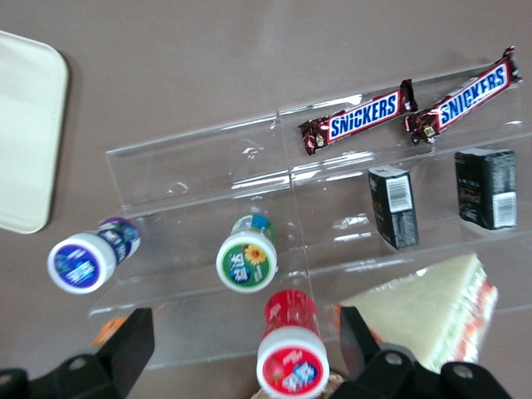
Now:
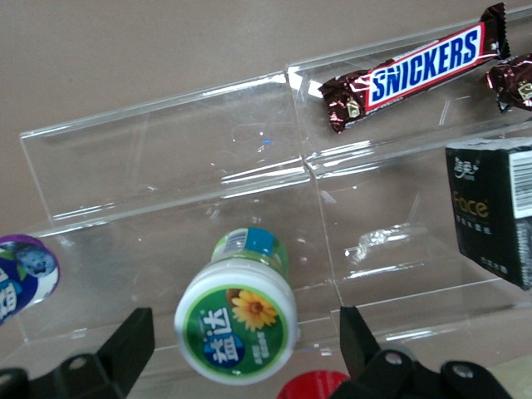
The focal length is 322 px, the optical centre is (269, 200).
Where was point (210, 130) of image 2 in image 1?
[228, 150]
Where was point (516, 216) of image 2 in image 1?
[391, 211]
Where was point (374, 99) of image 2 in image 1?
[332, 135]
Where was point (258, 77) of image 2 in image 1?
[258, 118]
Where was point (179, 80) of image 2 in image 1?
[208, 116]
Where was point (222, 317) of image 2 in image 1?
[239, 257]
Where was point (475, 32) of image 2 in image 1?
[394, 96]
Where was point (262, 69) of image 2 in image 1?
[263, 109]
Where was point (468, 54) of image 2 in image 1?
[390, 109]
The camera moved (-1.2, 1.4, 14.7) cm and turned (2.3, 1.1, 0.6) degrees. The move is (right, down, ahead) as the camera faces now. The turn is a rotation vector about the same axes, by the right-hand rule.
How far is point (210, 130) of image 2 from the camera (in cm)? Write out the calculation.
Match in image 1: (228, 150)
Lens distortion: small
Corrected for the turn = (228, 150) rotated by (-2.3, -1.1, -0.6) degrees = (221, 164)
Disparity in y = 164 - 130 = 34 px
Pixels from centre = 164 - 200 = -36 px
Depth = (focal length * move down - pixels from centre * move ahead) / disparity = (322 * 1.4 - (-36) * 14.7) / 34 = (450.8 - (-529.2)) / 34 = 980 / 34 = 28.8 cm
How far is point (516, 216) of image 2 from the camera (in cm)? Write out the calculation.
Match in image 1: (391, 211)
Lens distortion: small
Corrected for the turn = (391, 211) rotated by (-2.3, -1.1, -0.6) degrees = (384, 223)
Disparity in x = 384 - 516 = -132 px
Pixels from centre = 384 - 269 = 115 px
Depth = (focal length * move right - pixels from centre * move ahead) / disparity = (322 * (-1.2) - 115 * 14.7) / (-132) = (-386.4 - 1690.5) / (-132) = -2076.9 / (-132) = 15.7 cm
